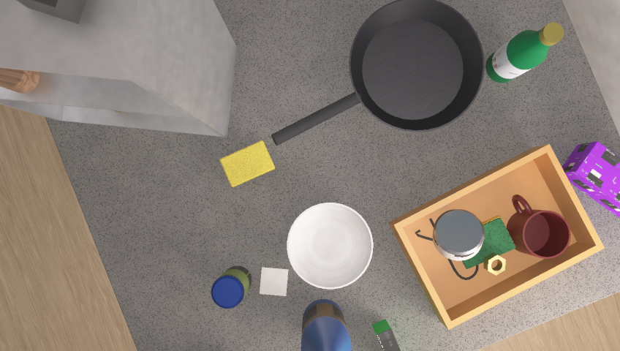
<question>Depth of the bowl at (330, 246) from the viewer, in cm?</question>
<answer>106.8 cm</answer>
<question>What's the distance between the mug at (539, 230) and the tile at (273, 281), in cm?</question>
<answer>49.1 cm</answer>
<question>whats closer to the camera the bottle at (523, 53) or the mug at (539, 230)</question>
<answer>The bottle</answer>
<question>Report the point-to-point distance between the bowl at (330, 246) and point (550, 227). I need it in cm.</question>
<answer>40.0 cm</answer>
